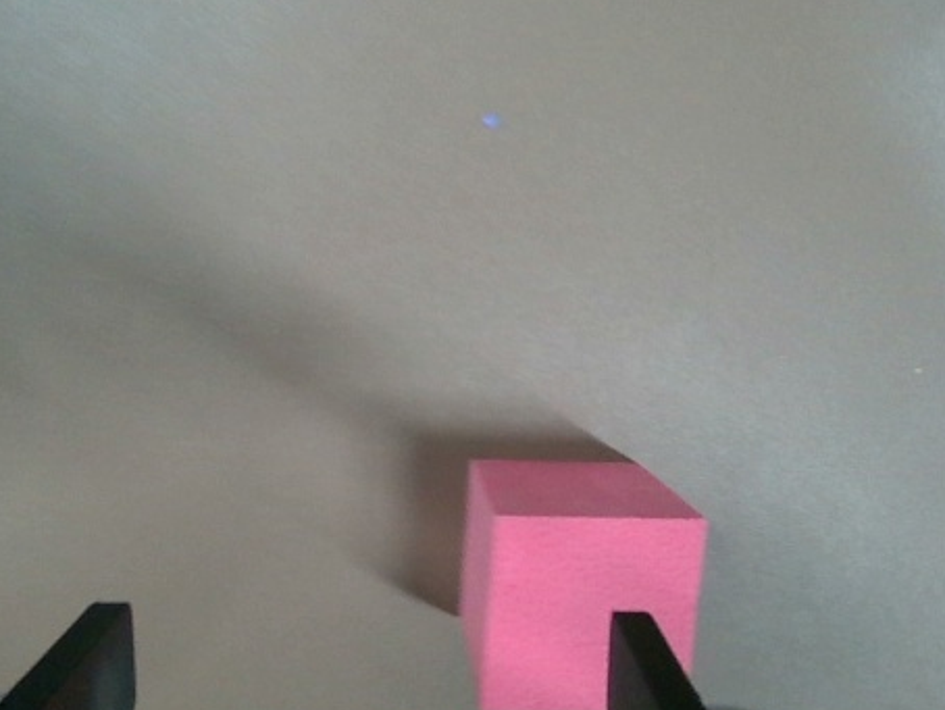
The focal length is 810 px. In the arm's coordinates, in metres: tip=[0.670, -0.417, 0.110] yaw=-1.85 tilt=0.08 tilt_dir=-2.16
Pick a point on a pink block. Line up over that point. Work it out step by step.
Pink block: pixel (575, 544)
Going straight down, the gripper lands at: (367, 493)
Error right in the picture ≈ 0.056 m
Error up in the picture ≈ 0.001 m
Picture right, in the arm's axes = (cos(yaw), sin(yaw)) = (cos(-1.85), sin(-1.85)) = (-0.276, -0.961)
Picture up, in the arm's axes = (-sin(yaw), cos(yaw)) = (0.961, -0.276)
Move = error right × picture right + error up × picture up = 0.056 × (-0.276, -0.961) + 0.001 × (0.961, -0.276) = (-0.014, -0.054) m
New position = tip + move = (0.670, -0.417) + (-0.014, -0.054) = (0.656, -0.471) m
Length of the move = √((-0.014)² + (-0.054)²) = 0.056 m
Already lined up (within 0.02 m)? 0.056 ≥ 0.02, so no
